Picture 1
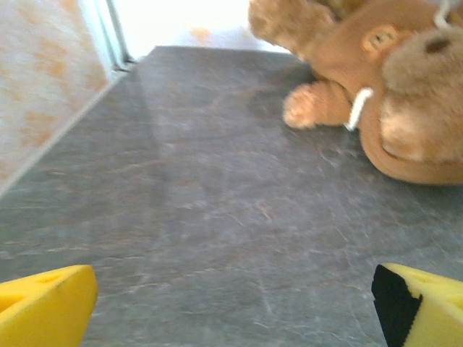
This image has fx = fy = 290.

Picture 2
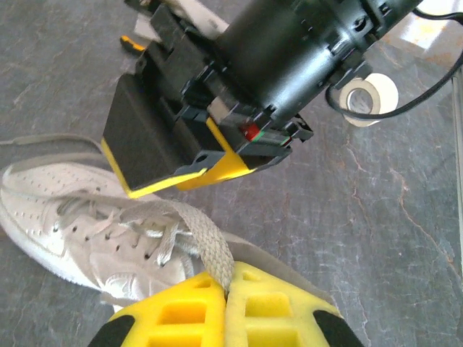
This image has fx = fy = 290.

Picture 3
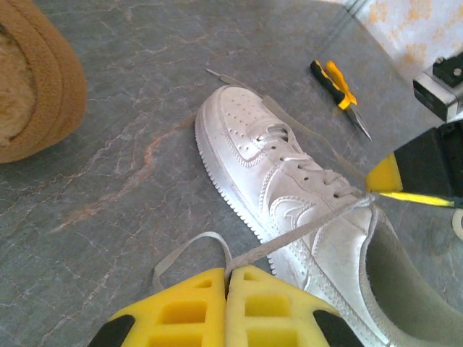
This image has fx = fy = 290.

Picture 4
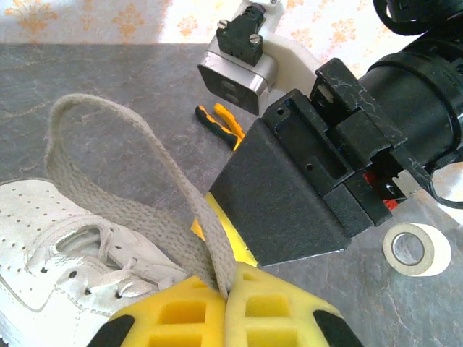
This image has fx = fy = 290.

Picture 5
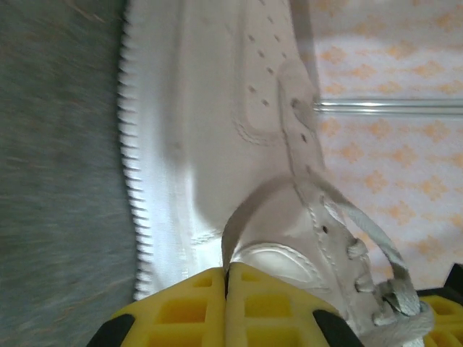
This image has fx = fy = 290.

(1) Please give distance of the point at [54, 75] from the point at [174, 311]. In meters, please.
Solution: Approximately 0.08 meters
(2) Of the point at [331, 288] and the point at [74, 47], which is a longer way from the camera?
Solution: The point at [331, 288]
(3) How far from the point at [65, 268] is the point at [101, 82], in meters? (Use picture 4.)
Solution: Approximately 0.31 meters
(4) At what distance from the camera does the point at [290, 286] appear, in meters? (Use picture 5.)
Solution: Approximately 0.07 meters
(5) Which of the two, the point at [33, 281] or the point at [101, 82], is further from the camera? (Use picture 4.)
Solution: The point at [101, 82]
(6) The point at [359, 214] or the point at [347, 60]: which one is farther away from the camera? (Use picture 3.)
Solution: The point at [347, 60]
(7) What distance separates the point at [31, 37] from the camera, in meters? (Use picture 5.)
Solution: Approximately 0.08 meters
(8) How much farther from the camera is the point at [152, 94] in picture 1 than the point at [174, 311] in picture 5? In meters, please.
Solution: 0.28 meters
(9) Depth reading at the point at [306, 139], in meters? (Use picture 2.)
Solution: Approximately 0.18 meters
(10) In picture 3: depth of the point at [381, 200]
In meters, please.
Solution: Approximately 0.39 meters
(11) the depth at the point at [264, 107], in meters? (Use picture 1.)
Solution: Approximately 0.33 meters
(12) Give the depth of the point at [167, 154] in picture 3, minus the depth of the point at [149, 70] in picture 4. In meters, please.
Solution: -0.19 meters
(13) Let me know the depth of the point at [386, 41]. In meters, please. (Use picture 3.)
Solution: Approximately 0.72 meters
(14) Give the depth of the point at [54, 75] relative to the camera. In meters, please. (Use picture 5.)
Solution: Approximately 0.09 meters
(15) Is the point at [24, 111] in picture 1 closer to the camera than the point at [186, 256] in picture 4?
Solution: No
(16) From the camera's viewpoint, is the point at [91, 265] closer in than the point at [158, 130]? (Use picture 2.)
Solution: No
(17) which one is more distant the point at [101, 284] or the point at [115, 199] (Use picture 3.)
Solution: The point at [115, 199]
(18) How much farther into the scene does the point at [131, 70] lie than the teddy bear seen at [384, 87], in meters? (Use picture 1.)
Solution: Approximately 0.19 meters
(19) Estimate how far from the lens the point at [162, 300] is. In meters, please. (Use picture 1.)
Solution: Approximately 0.18 meters
